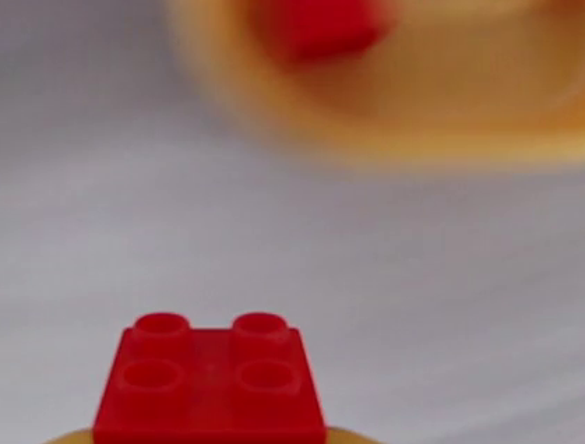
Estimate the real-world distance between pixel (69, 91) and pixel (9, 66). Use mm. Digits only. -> 28
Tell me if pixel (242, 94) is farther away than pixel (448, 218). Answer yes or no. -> No.
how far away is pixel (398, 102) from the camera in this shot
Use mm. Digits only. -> 193
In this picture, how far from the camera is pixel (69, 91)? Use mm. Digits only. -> 199
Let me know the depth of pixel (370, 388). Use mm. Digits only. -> 208
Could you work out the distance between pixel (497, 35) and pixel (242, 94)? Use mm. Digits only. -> 108
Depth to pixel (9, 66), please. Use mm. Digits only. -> 198
